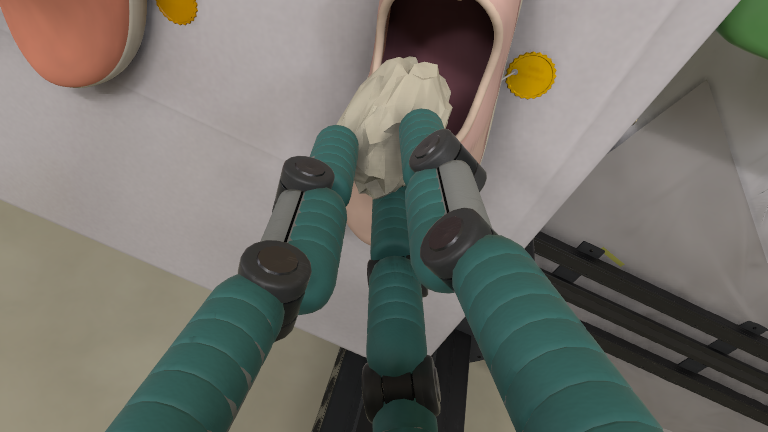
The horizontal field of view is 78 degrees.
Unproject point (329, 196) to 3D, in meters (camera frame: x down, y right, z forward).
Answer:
(-0.005, -0.015, 0.129)

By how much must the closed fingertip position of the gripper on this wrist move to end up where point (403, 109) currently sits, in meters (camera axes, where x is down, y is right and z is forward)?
(-0.024, 0.007, 0.007)

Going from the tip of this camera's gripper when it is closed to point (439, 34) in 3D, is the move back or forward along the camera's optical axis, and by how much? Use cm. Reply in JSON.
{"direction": "forward", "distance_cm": 10.4}

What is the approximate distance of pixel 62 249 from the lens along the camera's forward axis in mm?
1211

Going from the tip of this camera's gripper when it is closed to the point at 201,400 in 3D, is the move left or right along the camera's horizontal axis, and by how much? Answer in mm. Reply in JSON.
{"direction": "left", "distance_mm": 27}

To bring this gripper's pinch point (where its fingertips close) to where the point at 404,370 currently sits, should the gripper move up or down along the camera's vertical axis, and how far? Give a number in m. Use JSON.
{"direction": "down", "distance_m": 0.053}

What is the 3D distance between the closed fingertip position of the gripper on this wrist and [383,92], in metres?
0.033

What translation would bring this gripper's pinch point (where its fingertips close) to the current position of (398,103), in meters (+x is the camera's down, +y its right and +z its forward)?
(-0.026, 0.005, 0.006)

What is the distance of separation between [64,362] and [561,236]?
1.150 m

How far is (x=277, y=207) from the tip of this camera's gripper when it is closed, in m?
0.052

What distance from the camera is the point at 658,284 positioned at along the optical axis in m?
1.165

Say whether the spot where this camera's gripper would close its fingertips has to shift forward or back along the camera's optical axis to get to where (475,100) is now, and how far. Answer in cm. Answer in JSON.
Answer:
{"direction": "forward", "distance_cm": 7.3}

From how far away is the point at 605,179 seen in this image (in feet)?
3.364

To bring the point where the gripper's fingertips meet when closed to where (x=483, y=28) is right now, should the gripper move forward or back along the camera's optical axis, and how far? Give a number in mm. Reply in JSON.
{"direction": "forward", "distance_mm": 98}

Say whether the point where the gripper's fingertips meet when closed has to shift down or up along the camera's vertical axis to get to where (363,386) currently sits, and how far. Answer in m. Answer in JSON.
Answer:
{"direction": "down", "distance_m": 0.057}

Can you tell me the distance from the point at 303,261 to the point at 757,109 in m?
1.075

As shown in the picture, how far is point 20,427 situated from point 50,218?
0.718 m

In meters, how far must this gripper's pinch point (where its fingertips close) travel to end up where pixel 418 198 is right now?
0.051

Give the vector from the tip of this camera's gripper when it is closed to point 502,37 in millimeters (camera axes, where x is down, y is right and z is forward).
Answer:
(-66, 54, 49)

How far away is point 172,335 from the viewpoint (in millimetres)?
1165
